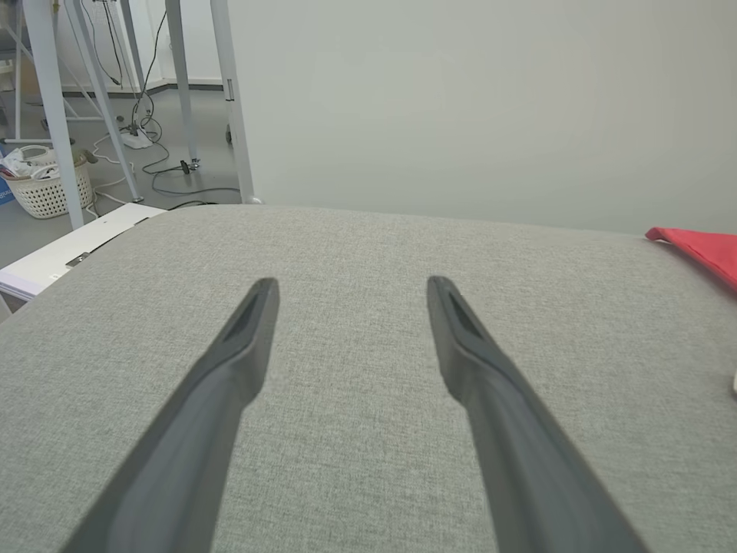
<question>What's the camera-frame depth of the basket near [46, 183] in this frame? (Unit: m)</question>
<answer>1.058m</answer>
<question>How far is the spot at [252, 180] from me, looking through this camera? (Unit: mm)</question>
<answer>698mm</answer>
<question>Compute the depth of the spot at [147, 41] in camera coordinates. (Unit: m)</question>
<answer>2.344m</answer>
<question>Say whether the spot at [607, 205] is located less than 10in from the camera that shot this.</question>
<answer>no</answer>
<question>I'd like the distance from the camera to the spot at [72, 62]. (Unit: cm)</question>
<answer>222.3cm</answer>
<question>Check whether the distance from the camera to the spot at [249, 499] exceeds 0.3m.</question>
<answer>no</answer>
